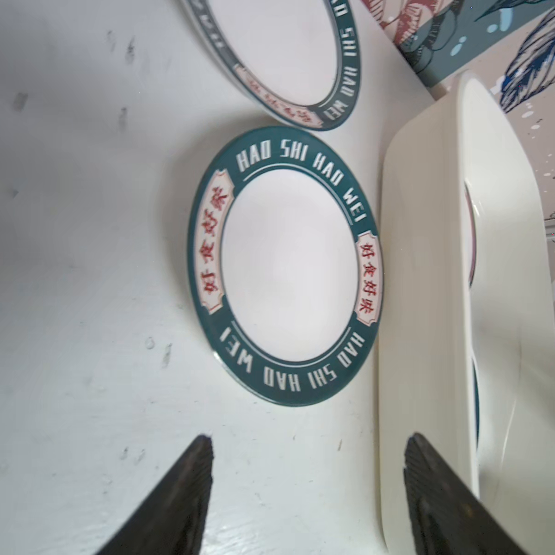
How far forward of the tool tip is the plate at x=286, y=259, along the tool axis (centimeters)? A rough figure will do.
14
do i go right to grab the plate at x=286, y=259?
no
